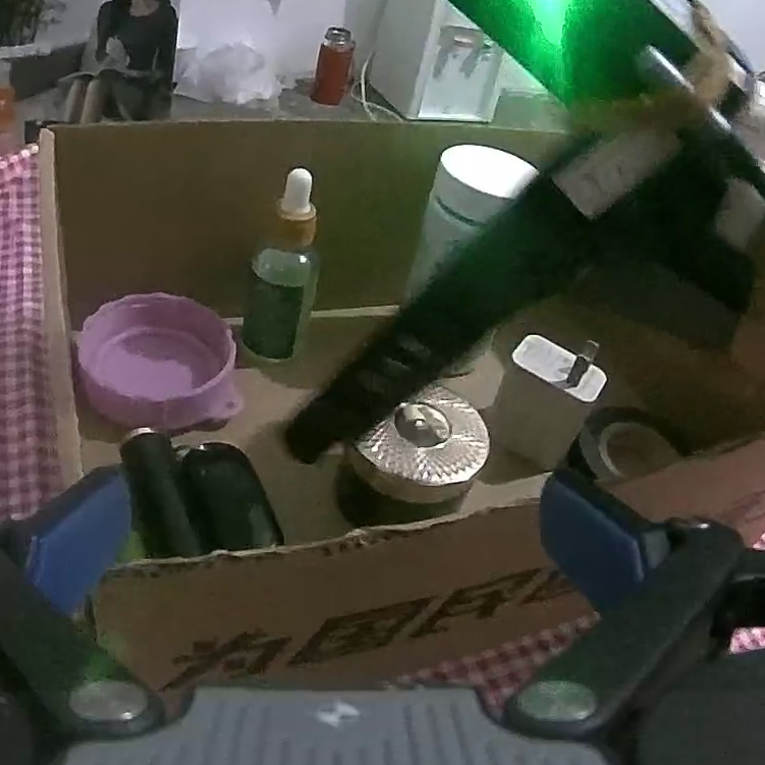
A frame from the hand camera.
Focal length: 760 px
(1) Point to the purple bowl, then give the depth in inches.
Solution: x=154, y=361, 14in
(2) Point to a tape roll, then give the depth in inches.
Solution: x=629, y=441, 14in
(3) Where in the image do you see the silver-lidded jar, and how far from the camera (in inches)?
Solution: x=419, y=441, 11in
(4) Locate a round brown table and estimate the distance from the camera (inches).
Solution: Not in view.
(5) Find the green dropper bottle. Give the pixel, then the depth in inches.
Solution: x=283, y=275, 14in
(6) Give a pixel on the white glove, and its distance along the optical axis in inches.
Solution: Not found.
